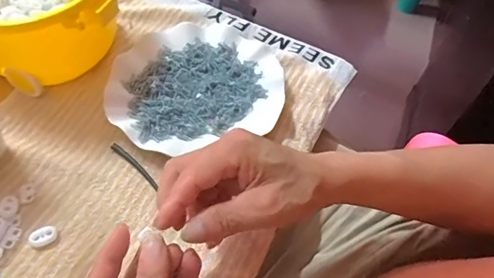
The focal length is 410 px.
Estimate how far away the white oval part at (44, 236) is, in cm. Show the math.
Endpoints: (29, 243), (57, 229)
True size ≈ 2.7 cm
Apparent size = √((57 − 29)² + (243 − 229)²) = 31 px
Depth = focal length × true size / apparent size = 410 × 2.7 / 31 = 35.7 cm
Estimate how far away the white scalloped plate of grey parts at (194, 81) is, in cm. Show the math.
Endpoints: (104, 90), (284, 90)
True size ≈ 19.9 cm
Apparent size = 284 − 104 = 180 px
Depth = focal length × true size / apparent size = 410 × 19.9 / 180 = 45.3 cm
